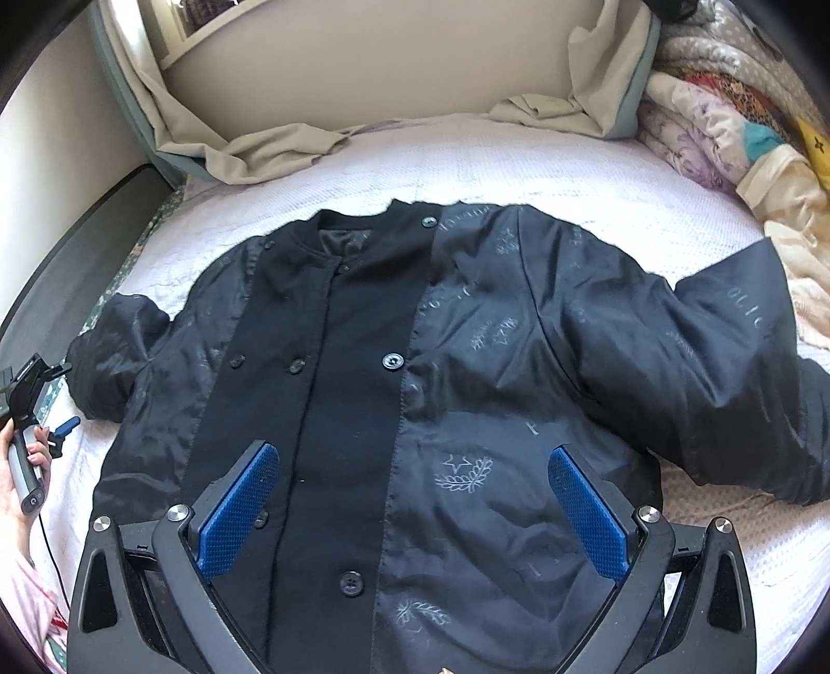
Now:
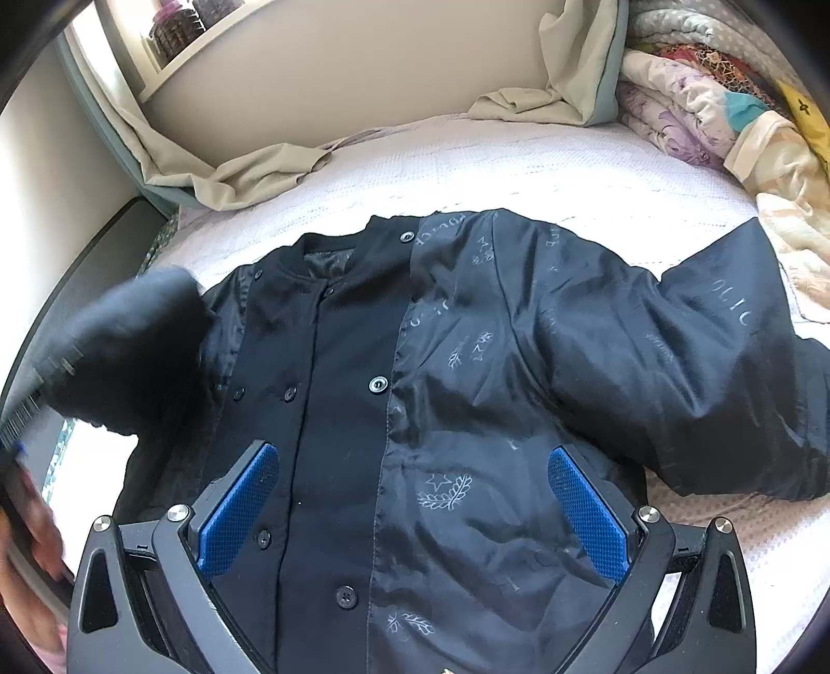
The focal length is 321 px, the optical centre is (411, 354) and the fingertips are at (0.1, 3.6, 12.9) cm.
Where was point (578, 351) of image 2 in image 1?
[607, 340]
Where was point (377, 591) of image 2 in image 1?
[387, 578]
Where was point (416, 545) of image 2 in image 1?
[433, 527]
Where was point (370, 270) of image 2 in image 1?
[388, 251]
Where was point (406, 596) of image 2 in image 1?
[420, 583]
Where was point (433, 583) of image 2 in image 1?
[450, 568]
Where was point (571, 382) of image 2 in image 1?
[600, 369]
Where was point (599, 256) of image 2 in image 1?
[619, 259]
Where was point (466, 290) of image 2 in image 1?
[488, 277]
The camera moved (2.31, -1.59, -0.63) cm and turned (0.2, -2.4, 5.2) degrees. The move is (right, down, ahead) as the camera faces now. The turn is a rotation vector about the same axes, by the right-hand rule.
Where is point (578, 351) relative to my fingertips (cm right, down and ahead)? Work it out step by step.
Match in image 1: (607, 340)
Lens distortion: too large to triangulate
Estimated depth ≈ 15.2 cm
Right of the camera ≈ 8.8 cm
Down from the camera ≈ -0.1 cm
Offset = (right, down, depth) − fingertips = (8.8, -0.1, 15.2) − (0.1, 3.6, 12.9) = (8.7, -3.7, 2.3) cm
If I closed now, would that point be between the fingertips? no
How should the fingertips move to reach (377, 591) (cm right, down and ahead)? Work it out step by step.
Match in image 1: (387, 578)
Lens distortion: too large to triangulate
Estimated depth ≈ 14.5 cm
Right of the camera ≈ -1.9 cm
Down from the camera ≈ 13.5 cm
Offset = (right, down, depth) − fingertips = (-1.9, 13.5, 14.5) − (0.1, 3.6, 12.9) = (-2.0, 9.9, 1.6) cm
If I closed now, would that point be between the fingertips? no
